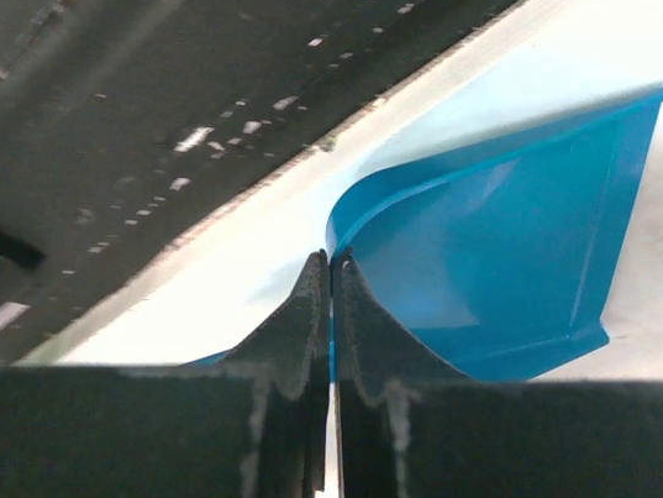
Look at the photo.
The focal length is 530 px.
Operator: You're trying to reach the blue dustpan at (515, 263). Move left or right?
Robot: right
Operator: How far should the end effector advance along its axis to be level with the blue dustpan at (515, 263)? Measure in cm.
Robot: approx. 2.3 cm
